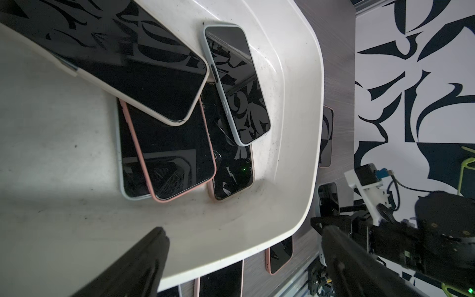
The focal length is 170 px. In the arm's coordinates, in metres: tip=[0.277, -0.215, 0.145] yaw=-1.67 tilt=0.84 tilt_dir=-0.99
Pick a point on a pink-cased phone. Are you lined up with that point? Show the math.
Pink-cased phone: at (157, 199)
Spot straight below the gripper: (175, 197)
Error right in the image ≈ -0.017 m
Error up in the image ≈ 0.001 m
Image right, in the arm's axes = (cos(yaw), sin(yaw)) = (cos(-1.67), sin(-1.67)) = (-0.099, -0.995)
Image up, in the arm's axes = (-sin(yaw), cos(yaw)) = (0.995, -0.099)
Move = error right * image right + error up * image up = -0.017 * (-0.099, -0.995) + 0.001 * (0.995, -0.099) = (0.003, 0.017) m
Target = tip + move = (0.277, -0.215) + (0.003, 0.017) = (0.280, -0.198) m
Distance to move = sqrt(0.003^2 + 0.017^2) = 0.017 m
Lined up (within 0.02 m)? 0.017 < 0.02, so yes
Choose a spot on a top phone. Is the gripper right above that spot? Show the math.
Top phone: at (225, 41)
Spot straight below the gripper: (175, 197)
Error right in the image ≈ 0.065 m
Error up in the image ≈ 0.179 m
Image right, in the arm's axes = (cos(yaw), sin(yaw)) = (cos(-1.67), sin(-1.67)) = (-0.099, -0.995)
Image up, in the arm's axes = (-sin(yaw), cos(yaw)) = (0.995, -0.099)
Move = error right * image right + error up * image up = 0.065 * (-0.099, -0.995) + 0.179 * (0.995, -0.099) = (0.172, -0.082) m
Target = tip + move = (0.277, -0.215) + (0.172, -0.082) = (0.449, -0.297) m
Distance to move = sqrt(0.172^2 + (-0.082)^2) = 0.191 m
Lined up (within 0.02 m)? 0.191 >= 0.02, so no
